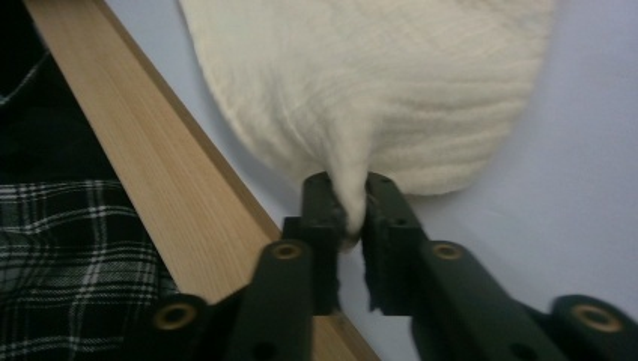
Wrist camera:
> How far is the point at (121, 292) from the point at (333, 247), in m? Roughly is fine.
0.19 m.
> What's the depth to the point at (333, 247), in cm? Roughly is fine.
8 cm.
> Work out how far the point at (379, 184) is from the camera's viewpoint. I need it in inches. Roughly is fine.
4 in.
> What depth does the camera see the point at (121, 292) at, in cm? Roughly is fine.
21 cm.
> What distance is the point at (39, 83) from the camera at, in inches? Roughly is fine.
11 in.
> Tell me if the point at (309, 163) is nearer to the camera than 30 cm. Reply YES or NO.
YES.
